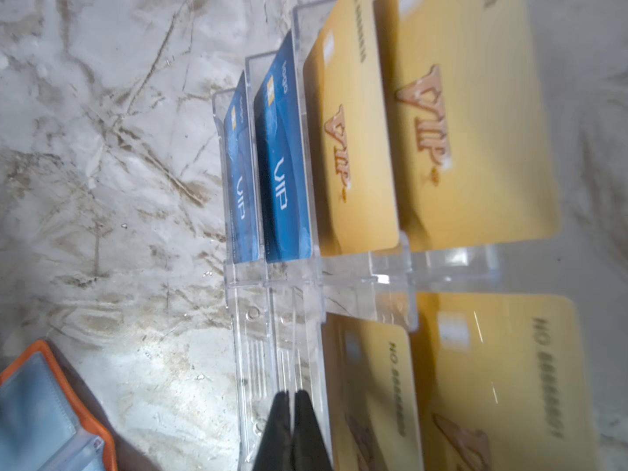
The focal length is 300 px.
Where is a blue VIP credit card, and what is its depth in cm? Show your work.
Position in the image: (279, 149)
Opposite edges: (272, 61), (289, 260)
Apparent span = sqrt((289 - 272)**2 + (260 - 61)**2) = 200 px
Physical span ~ 8.6 cm
Distance from the camera = focal length * physical span / apparent span = 300 * 8.6 / 200 = 12.9 cm
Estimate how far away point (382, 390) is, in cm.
9.0
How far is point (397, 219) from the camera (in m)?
0.091
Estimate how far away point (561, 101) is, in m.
0.172
